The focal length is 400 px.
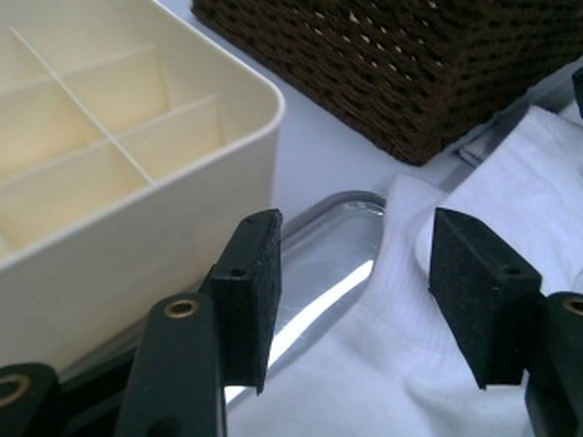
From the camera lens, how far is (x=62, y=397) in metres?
0.063

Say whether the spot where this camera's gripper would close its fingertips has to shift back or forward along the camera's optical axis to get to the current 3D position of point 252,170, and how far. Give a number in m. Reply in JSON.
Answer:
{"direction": "forward", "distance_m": 0.051}

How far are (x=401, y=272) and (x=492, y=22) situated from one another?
13.0 cm

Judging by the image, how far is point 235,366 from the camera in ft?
0.259

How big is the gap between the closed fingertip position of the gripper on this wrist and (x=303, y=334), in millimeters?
84

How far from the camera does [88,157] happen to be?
7.11 inches

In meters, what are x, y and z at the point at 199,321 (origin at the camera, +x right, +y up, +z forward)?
(-0.015, -0.017, 0.068)

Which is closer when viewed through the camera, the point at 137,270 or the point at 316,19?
the point at 137,270

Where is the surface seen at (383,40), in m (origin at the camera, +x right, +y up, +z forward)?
(0.052, 0.100, 0.219)

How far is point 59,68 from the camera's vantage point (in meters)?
0.265

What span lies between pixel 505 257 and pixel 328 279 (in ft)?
0.421

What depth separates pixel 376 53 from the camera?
0.743 ft

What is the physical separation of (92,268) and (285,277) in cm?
9.0

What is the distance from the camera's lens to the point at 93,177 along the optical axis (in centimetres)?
18.9

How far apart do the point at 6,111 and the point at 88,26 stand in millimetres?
88

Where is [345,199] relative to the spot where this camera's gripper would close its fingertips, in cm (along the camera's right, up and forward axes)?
(1.4, 1.8, 11.7)

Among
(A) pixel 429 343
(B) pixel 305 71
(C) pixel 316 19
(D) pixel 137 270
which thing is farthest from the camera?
(B) pixel 305 71

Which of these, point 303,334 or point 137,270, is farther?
point 303,334

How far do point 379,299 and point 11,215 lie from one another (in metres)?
0.166

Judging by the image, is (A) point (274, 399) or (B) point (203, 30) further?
(B) point (203, 30)

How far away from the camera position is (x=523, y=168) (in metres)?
0.232

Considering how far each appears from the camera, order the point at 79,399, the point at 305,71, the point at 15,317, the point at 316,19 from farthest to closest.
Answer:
the point at 305,71 → the point at 316,19 → the point at 15,317 → the point at 79,399

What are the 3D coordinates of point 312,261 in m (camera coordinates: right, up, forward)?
(0.011, -0.022, 0.205)

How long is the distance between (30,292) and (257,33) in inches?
9.70

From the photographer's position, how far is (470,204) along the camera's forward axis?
21.7 cm

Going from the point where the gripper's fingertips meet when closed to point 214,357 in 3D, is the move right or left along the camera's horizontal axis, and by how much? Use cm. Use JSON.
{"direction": "left", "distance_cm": 2.9}

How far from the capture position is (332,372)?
17.0 cm
